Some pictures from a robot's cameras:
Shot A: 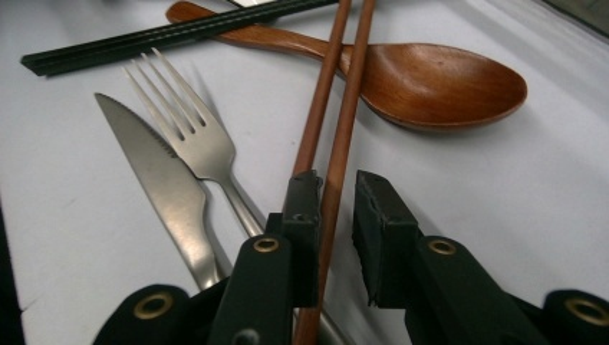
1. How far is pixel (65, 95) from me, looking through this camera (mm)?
roughly 173 mm
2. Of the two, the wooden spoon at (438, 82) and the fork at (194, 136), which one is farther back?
the fork
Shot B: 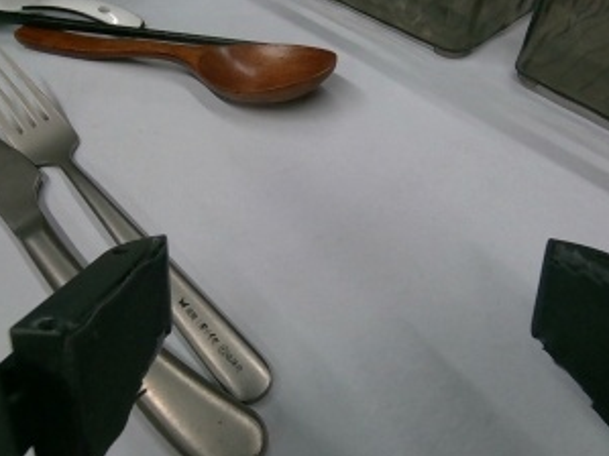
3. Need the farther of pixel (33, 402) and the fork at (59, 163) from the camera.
the fork at (59, 163)
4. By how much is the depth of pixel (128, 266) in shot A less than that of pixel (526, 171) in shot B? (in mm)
34 mm
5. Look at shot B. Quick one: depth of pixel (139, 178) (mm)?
roughly 173 mm
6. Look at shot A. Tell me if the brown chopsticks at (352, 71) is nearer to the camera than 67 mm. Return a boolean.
false
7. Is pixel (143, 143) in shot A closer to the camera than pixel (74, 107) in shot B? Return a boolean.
true
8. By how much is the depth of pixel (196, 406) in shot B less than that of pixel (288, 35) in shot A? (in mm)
33 mm
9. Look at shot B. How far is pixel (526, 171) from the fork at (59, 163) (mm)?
roughly 180 mm
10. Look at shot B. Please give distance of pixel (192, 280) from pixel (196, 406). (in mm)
roughly 41 mm
